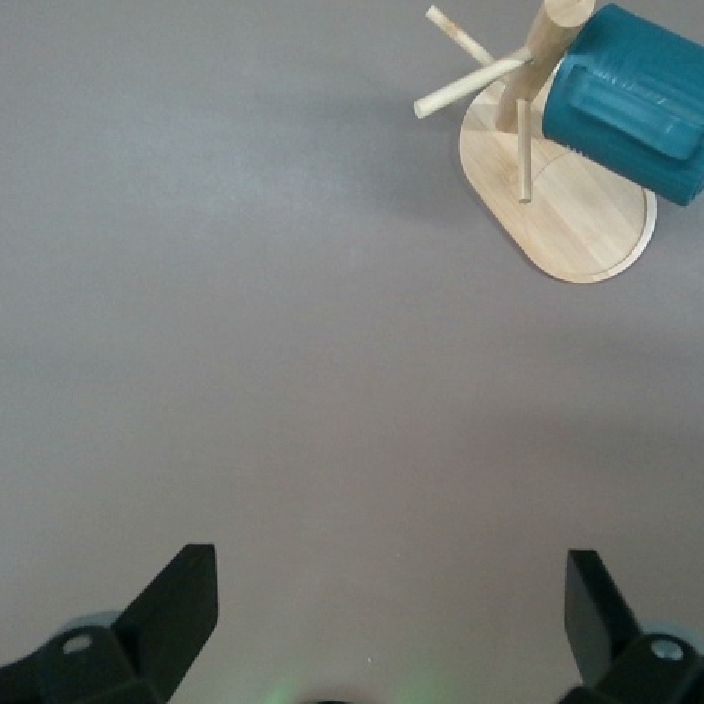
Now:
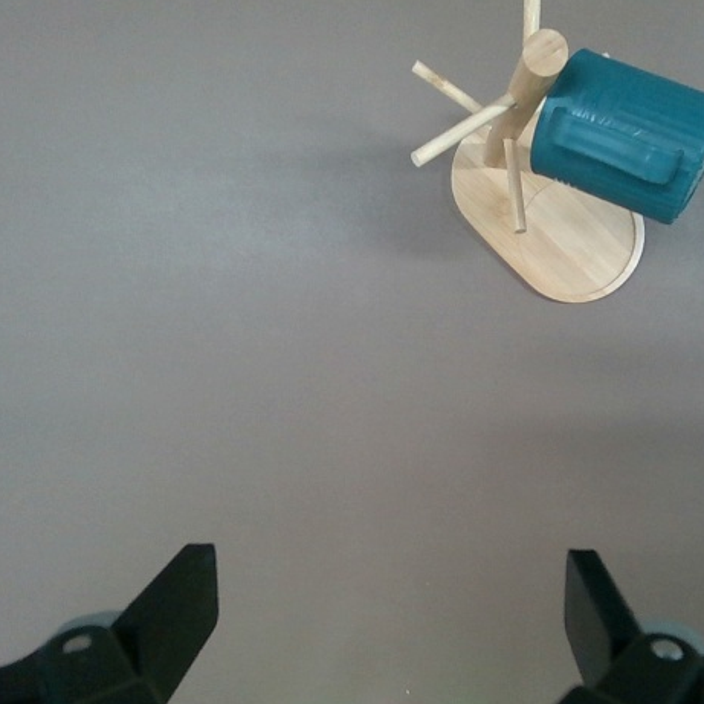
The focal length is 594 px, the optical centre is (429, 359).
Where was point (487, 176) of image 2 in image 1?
[497, 140]
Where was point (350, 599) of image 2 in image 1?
[319, 564]
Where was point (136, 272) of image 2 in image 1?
[121, 209]
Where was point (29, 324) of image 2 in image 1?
[6, 254]
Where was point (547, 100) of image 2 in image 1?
[567, 56]
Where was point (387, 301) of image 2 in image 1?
[381, 263]
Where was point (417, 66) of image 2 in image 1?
[432, 11]
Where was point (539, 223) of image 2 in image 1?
[547, 196]
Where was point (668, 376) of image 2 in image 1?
[664, 367]
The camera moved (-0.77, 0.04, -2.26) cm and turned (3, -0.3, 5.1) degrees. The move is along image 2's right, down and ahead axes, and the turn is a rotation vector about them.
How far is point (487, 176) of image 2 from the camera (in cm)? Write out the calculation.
Match in image 1: (497, 140)
Lens distortion: small
Corrected for the turn = (497, 140) rotated by (-3, 0.3, -5.1) degrees = (481, 169)
Disparity in y = 169 - 176 = -7 px, too small to triangulate
Estimated depth ≈ 59.1 cm
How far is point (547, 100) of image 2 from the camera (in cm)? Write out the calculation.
Match in image 1: (567, 56)
Lens distortion: small
Corrected for the turn = (567, 56) rotated by (-3, 0.3, -5.1) degrees = (541, 83)
Disparity in y = 83 - 100 = -17 px
Pixels from centre = 83 - 359 = -276 px
Depth = (focal length × move down - pixels from centre × move ahead) / disparity = (594 × 0.04 - (-276) × (-2.26)) / (-17) = (23.76 - 623.76) / (-17) = -600 / (-17) = 35.3 cm
